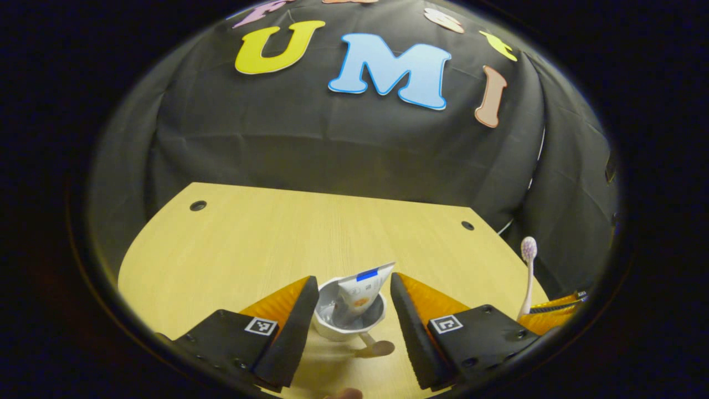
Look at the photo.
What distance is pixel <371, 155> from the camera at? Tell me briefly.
Looking through the camera, pixel <371, 155> is about 56.1 centimetres away.
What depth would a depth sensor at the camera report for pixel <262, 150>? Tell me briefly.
Pixel <262, 150> sits 52.1 centimetres from the camera.
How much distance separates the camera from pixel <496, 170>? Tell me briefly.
From where the picture was taken, pixel <496, 170> is about 55.8 centimetres away.
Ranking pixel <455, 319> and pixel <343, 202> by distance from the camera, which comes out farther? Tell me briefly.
Of the two, pixel <455, 319> and pixel <343, 202>, the farther is pixel <343, 202>.
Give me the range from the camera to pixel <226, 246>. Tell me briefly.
Along the camera's viewing axis, pixel <226, 246> is 29.9 centimetres out.
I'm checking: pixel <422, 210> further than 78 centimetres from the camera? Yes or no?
no
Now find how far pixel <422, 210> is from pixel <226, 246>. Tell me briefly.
From pixel <226, 246> to pixel <422, 210> it is 60.5 centimetres.
